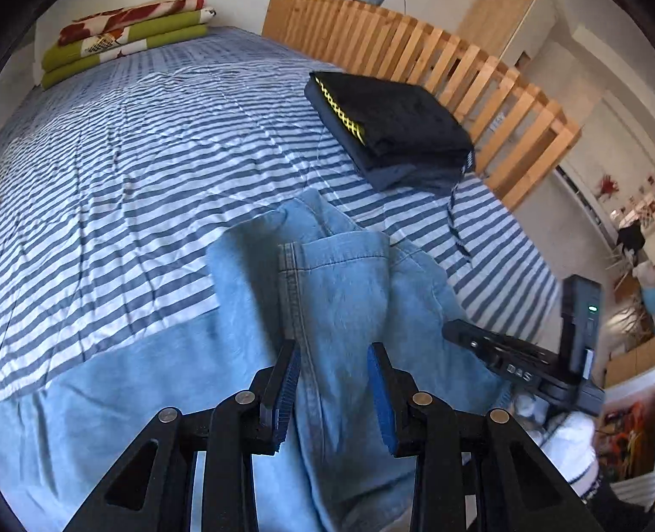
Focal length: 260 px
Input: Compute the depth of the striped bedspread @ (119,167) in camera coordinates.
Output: The estimated depth of the striped bedspread @ (119,167) from the camera is 30.6 centimeters.
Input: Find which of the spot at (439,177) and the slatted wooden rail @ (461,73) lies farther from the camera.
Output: Depth comparison of the spot at (439,177) and the slatted wooden rail @ (461,73): the farther is the slatted wooden rail @ (461,73).
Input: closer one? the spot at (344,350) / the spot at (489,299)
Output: In this photo, of the spot at (344,350) and the spot at (489,299), the one closer to the camera is the spot at (344,350).
